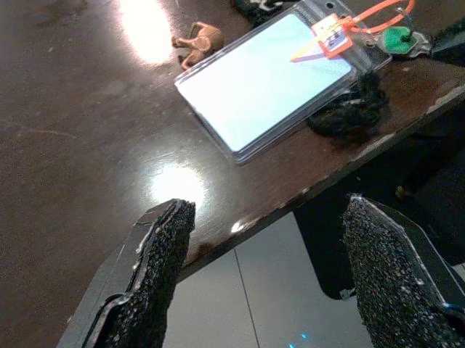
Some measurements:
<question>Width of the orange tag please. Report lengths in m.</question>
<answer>roughly 0.016 m</answer>
